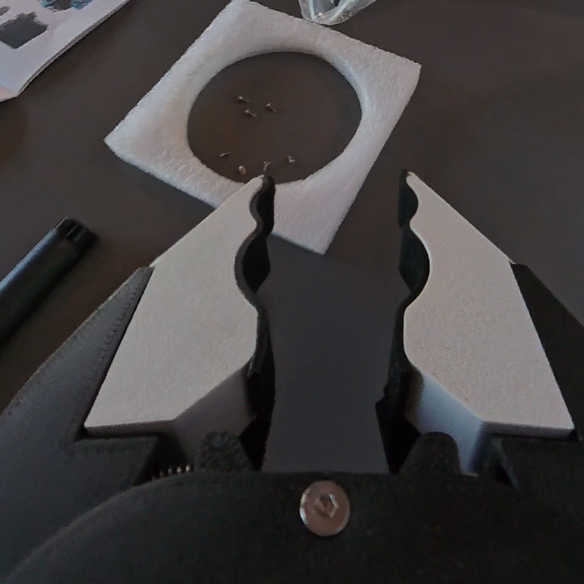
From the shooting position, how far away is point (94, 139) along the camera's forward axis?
216mm

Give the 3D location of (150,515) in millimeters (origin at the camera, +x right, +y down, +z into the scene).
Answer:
(-16, 25, 58)

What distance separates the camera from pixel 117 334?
0.277ft

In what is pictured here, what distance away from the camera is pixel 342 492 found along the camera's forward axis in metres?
0.057

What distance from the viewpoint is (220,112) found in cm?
21.4

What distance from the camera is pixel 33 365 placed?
0.617 ft

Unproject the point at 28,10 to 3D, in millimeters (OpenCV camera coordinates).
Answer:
(-156, -170, 242)

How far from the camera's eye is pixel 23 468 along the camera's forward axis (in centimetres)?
6.8

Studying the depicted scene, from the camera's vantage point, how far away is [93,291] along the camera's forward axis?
0.194 m

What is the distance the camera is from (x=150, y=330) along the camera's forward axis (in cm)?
8.4

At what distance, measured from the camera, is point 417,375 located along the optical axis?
7.2 cm

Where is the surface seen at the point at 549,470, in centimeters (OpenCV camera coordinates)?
(3.6, 2.3, 5.9)
